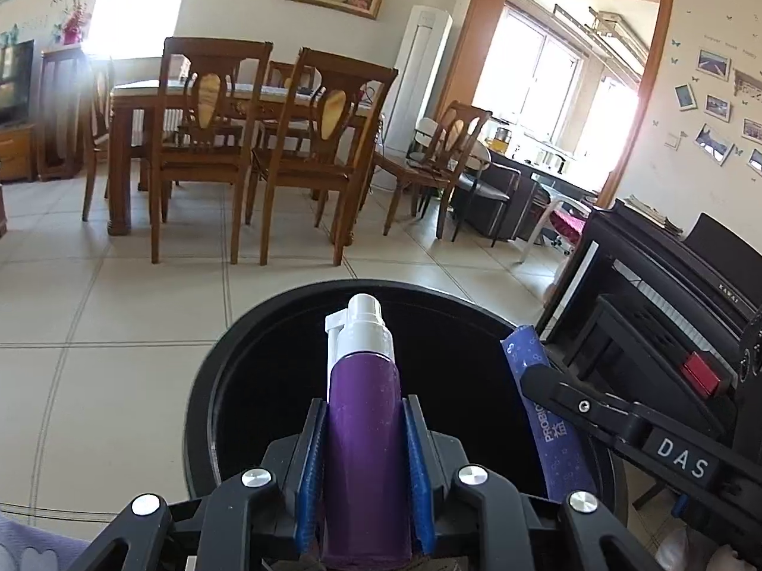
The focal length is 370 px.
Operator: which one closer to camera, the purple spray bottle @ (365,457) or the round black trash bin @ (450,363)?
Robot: The purple spray bottle.
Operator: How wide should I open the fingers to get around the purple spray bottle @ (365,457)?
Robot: It measures about 2.2 cm.
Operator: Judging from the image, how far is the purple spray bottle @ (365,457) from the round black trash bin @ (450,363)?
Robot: Around 24.8 cm.
